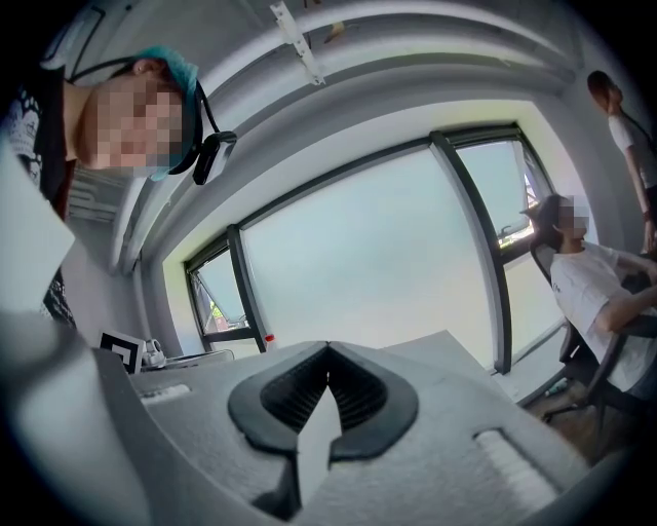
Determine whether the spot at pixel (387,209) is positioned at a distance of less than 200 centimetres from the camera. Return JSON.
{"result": true}
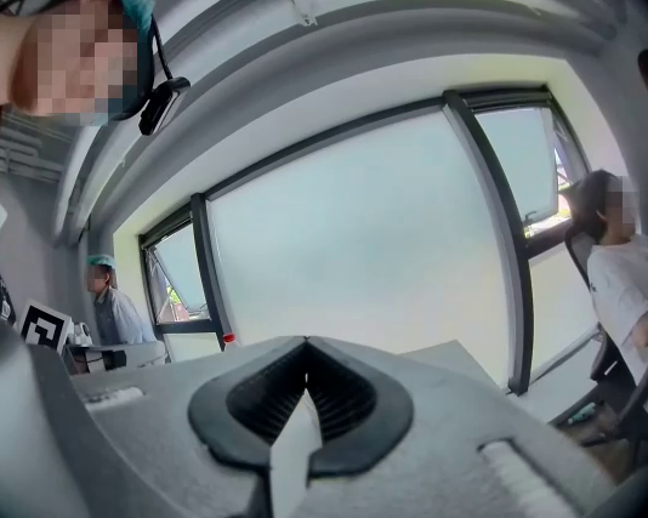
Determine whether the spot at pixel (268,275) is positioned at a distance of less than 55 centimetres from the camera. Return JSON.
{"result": false}
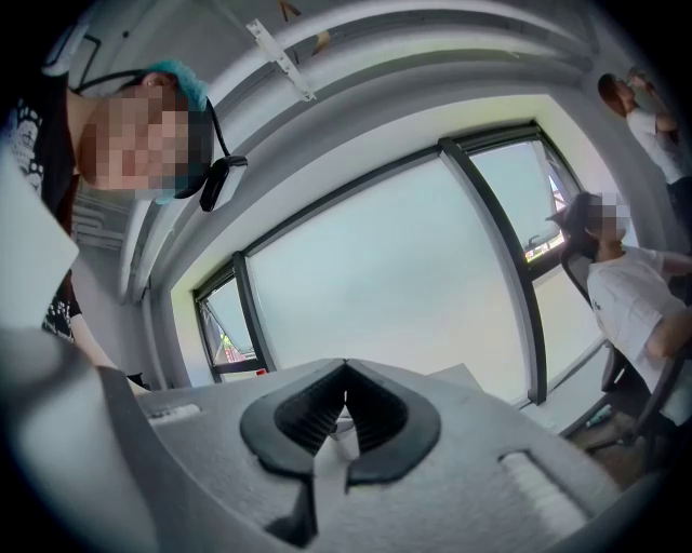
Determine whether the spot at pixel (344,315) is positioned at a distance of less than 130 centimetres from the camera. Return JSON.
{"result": true}
